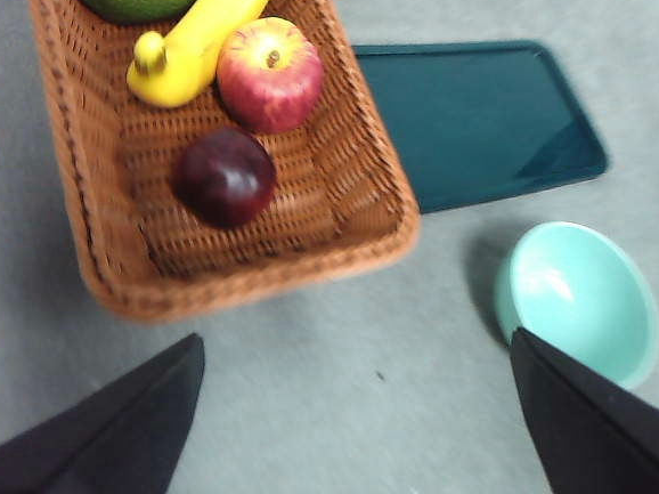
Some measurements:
camera to the banana distance pls
In inches, please. A rough figure will do. Around 14 inches.
In the real world, how wide is the red apple (inches)? A rough figure will do. Around 3 inches.
From the camera, how far is the plum (inches)? A rough figure will do. Around 12 inches.
